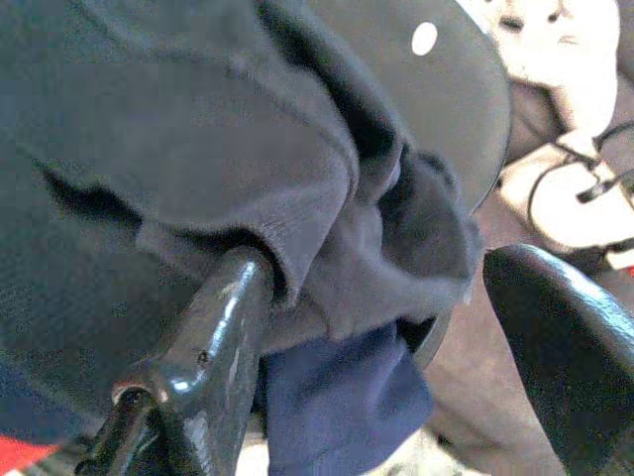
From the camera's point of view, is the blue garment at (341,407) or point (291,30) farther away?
blue garment at (341,407)
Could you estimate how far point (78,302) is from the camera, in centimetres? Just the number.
10
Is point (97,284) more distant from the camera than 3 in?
Yes.
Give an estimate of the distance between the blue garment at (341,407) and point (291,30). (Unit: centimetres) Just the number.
15
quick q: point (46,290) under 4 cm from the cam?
No.
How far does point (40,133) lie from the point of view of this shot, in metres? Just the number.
0.12
